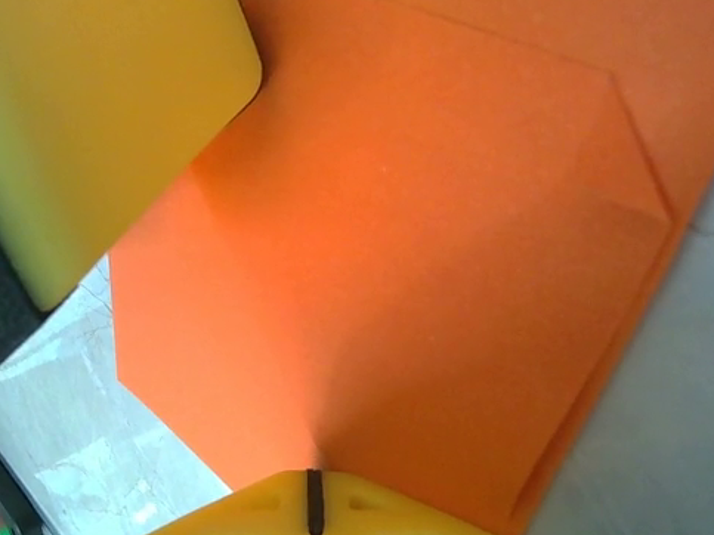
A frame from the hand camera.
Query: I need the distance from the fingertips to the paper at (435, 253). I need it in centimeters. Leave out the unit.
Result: 4.9
